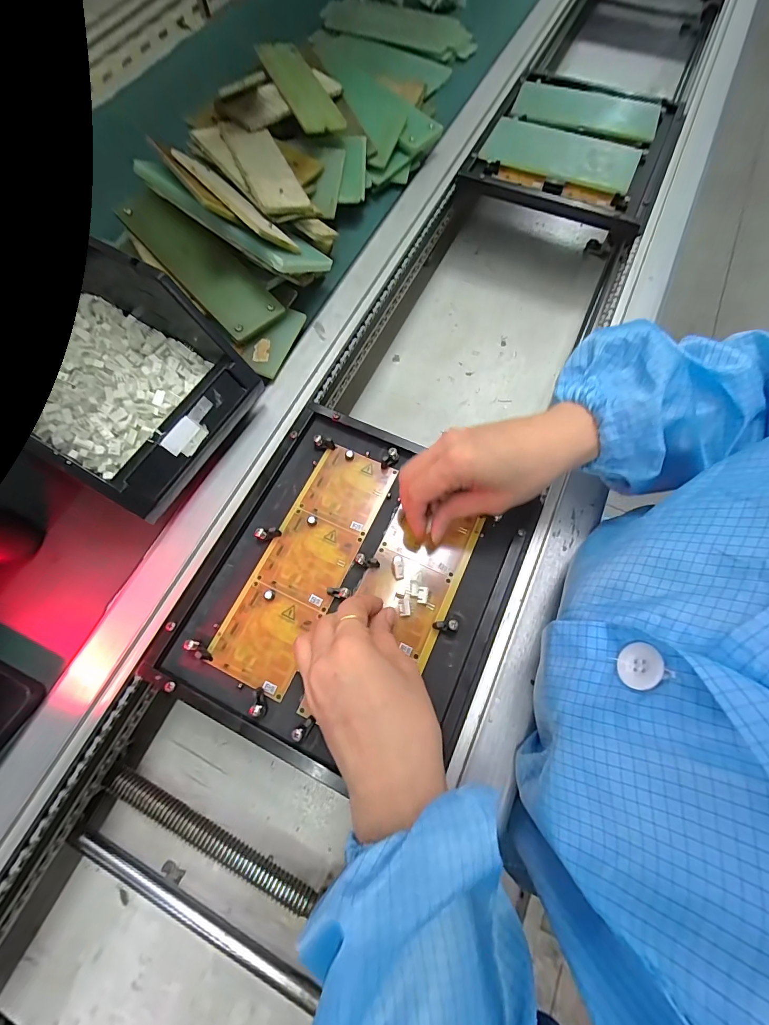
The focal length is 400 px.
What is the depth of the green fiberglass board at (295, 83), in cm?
45.8
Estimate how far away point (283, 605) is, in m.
0.318
